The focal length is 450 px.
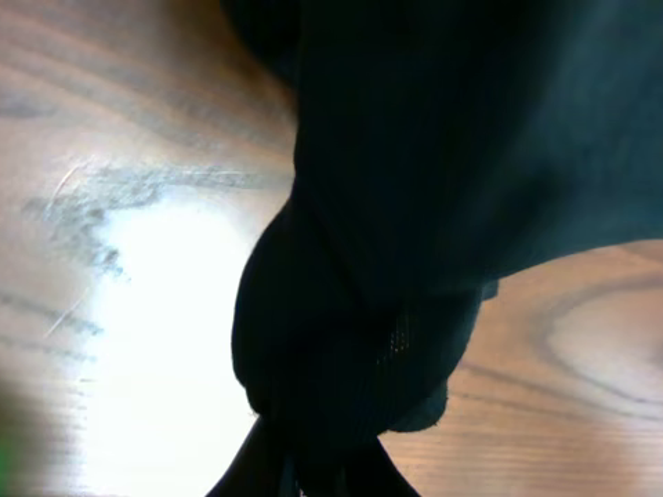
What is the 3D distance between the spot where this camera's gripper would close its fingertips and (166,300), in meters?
0.09

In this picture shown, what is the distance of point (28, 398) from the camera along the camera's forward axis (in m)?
0.17

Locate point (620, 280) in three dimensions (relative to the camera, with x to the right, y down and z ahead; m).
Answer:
(0.143, 0.016, 0.227)

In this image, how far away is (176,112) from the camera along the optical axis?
14.1 cm

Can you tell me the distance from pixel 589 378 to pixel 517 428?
4.8cm

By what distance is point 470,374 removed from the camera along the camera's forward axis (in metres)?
0.23

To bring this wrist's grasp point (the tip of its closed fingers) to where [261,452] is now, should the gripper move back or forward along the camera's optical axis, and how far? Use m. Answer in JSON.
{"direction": "back", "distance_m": 0.030}

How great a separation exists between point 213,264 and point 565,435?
234 mm

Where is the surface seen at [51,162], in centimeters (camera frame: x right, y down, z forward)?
(-8.8, -2.7, 13.6)

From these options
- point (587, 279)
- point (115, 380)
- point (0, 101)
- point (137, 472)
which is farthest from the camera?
point (587, 279)

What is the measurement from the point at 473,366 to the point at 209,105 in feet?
0.56

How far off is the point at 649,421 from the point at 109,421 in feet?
1.02

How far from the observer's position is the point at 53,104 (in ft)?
0.43

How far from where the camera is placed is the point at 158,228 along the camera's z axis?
15.4cm

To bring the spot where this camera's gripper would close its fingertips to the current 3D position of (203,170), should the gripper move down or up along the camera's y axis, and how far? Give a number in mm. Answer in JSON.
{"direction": "up", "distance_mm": 60}

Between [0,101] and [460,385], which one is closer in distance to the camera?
[0,101]

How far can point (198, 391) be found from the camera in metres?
0.19

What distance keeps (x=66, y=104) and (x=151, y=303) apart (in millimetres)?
73

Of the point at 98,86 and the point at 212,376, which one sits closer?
the point at 98,86

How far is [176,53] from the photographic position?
0.439 feet

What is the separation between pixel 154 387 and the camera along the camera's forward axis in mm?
179

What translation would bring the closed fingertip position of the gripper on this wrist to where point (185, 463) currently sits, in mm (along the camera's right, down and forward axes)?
(-61, 64, 105)

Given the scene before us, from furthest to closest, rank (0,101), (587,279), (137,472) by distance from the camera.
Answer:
(587,279) > (137,472) > (0,101)

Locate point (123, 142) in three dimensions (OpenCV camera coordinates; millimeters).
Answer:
(-66, -34, 140)

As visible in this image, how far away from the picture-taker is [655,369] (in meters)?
0.27

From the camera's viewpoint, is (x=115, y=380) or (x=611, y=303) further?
(x=611, y=303)

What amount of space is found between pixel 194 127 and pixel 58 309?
8.2 centimetres
